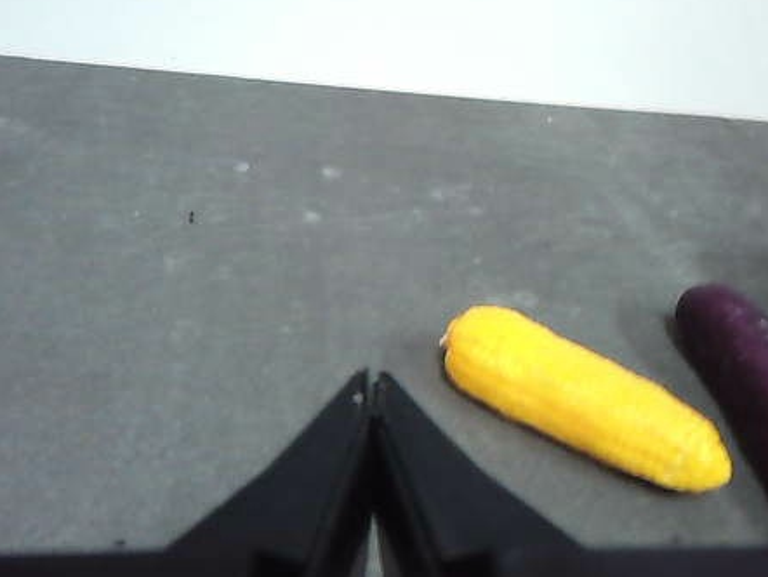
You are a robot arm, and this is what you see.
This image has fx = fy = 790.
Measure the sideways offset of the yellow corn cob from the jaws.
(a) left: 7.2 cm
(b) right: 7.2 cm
b
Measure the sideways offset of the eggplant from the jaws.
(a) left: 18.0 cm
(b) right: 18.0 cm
b
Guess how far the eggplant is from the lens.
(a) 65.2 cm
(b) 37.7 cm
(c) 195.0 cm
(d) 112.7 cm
b
